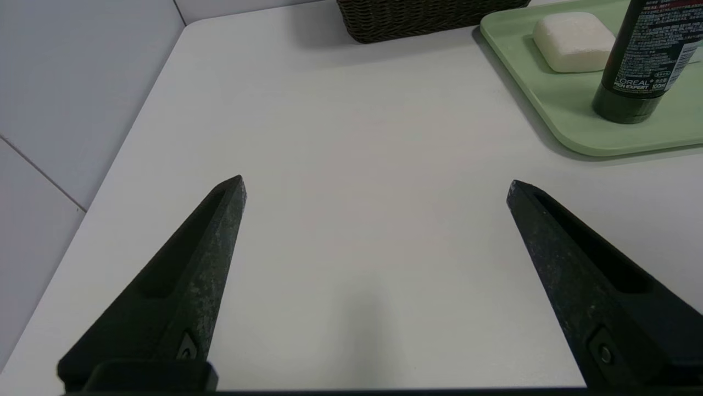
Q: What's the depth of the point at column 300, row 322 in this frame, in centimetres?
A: It's roughly 23 centimetres from the lens.
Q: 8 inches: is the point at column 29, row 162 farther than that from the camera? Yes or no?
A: yes
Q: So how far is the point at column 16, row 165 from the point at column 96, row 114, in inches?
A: Straight line: 4 inches.
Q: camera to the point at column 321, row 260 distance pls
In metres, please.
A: That's 0.26 metres.
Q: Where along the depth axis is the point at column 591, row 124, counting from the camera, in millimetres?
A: About 313 millimetres.
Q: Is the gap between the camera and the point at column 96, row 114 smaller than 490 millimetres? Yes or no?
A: yes
